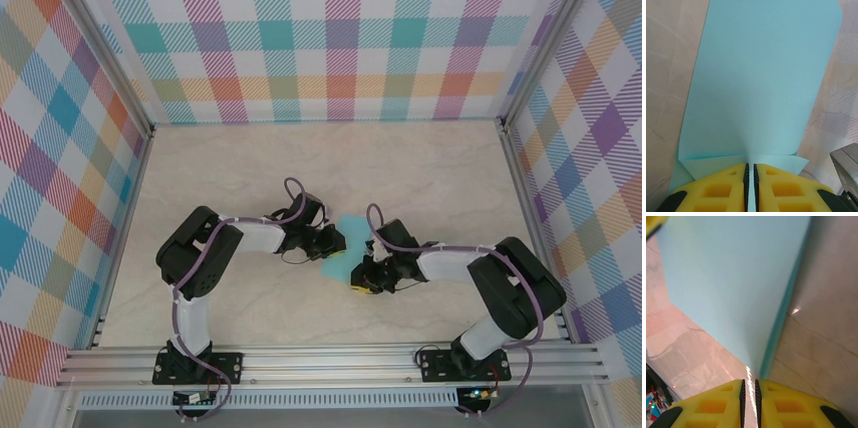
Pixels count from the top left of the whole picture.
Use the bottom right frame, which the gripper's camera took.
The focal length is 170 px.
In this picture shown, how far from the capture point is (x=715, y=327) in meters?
0.101

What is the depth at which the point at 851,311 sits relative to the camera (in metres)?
0.047

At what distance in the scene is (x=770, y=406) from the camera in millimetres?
63

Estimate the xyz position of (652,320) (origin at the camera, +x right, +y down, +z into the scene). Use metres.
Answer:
(-0.112, -0.001, 0.191)

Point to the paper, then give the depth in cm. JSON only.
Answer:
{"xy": [732, 282], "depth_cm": 7.4}

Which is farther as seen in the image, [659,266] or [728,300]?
[659,266]

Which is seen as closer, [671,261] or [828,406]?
[828,406]

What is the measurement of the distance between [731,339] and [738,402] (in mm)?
36

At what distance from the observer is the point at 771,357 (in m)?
0.078

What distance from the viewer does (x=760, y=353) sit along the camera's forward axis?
0.082 meters

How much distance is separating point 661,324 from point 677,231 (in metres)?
0.116

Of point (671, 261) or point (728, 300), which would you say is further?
point (671, 261)

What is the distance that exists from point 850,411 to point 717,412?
0.049 m

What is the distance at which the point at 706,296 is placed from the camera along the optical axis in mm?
93

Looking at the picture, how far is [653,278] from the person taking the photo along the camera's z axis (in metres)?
0.135

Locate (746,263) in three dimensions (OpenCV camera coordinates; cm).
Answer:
(-0.2, -2.2, 6.4)

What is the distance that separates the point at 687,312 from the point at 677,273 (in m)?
0.027

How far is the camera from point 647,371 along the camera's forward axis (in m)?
0.373
